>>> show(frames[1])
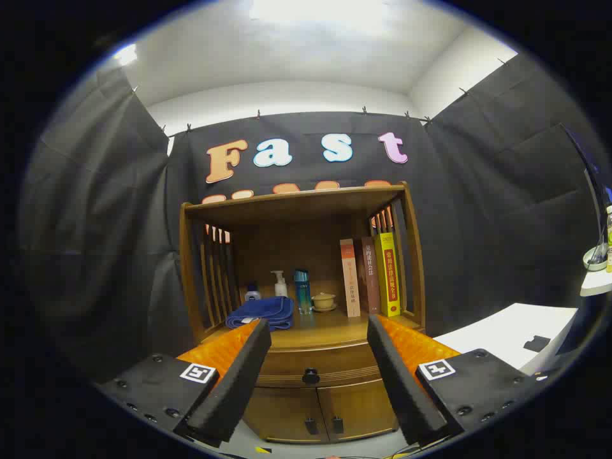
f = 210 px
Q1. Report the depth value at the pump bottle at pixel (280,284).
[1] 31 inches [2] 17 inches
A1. 1

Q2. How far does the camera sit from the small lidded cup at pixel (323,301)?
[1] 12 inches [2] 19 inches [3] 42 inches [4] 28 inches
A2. 4

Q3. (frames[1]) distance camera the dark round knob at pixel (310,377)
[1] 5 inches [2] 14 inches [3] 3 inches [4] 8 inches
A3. 2

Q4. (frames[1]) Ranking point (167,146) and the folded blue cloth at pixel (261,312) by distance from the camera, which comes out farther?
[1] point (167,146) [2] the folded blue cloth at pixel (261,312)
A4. 1

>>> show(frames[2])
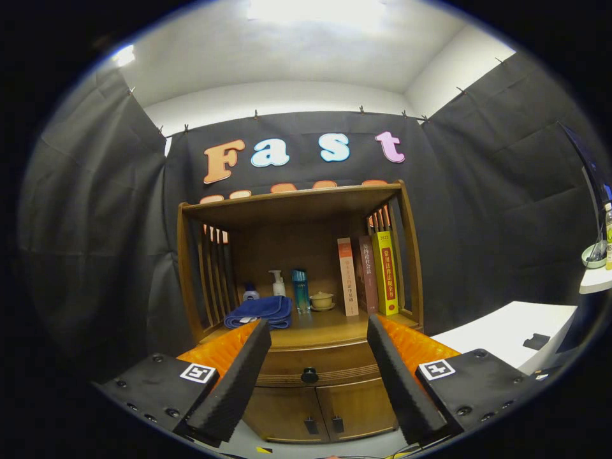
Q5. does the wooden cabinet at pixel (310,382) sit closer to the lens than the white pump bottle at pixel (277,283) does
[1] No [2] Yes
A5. 2

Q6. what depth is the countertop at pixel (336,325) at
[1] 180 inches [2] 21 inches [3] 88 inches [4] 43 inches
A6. 2

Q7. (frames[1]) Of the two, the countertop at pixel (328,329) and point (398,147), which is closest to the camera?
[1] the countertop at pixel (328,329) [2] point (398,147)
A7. 1

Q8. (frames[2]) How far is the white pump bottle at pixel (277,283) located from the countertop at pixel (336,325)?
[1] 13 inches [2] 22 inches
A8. 1

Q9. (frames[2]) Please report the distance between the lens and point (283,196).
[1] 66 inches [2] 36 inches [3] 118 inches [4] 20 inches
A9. 4

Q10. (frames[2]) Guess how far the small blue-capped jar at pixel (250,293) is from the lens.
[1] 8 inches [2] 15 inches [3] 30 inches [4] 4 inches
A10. 3

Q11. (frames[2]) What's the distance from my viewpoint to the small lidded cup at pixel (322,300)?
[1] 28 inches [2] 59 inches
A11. 1

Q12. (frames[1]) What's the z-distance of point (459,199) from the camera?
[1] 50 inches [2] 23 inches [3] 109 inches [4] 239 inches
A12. 1

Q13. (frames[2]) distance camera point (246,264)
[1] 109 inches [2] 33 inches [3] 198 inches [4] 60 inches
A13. 2

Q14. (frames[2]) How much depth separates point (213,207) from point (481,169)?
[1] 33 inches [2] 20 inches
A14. 2

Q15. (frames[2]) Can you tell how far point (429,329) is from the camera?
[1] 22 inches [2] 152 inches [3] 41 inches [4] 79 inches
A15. 3

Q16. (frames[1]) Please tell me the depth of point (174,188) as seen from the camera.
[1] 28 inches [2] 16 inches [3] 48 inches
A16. 3

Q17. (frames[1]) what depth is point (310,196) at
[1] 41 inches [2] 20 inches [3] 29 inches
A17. 2

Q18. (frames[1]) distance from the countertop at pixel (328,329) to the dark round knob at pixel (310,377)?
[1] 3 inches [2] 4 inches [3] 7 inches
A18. 3

